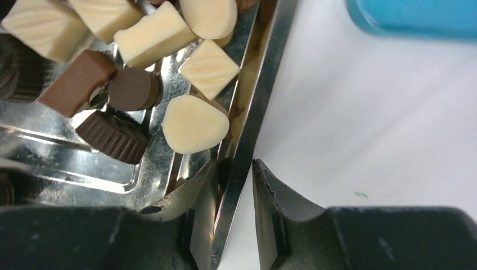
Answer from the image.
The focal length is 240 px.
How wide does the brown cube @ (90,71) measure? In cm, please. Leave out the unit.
1.7

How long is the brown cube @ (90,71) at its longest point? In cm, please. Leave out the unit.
3.7

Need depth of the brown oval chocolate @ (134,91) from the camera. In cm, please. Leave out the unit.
12.3

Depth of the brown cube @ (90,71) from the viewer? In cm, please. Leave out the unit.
11.9

